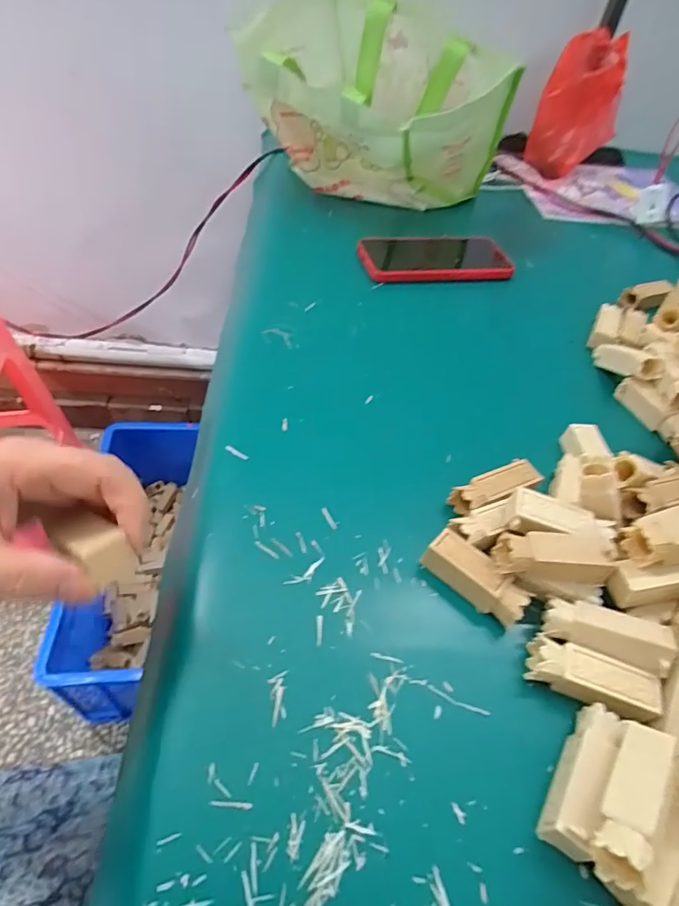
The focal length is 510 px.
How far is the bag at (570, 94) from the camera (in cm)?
77.0
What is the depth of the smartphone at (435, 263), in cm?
56.6
